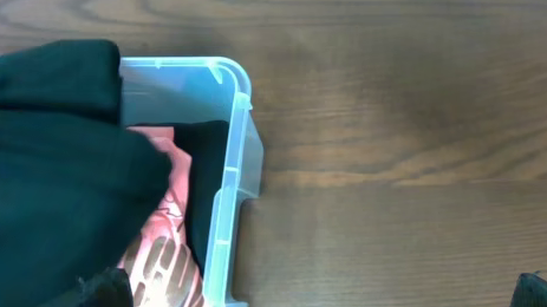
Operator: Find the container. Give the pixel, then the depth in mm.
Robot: (230, 188), 266 mm
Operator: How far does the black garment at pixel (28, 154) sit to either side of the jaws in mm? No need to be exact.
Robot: 218 mm to the left
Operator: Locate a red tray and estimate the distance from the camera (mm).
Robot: Red tray not found
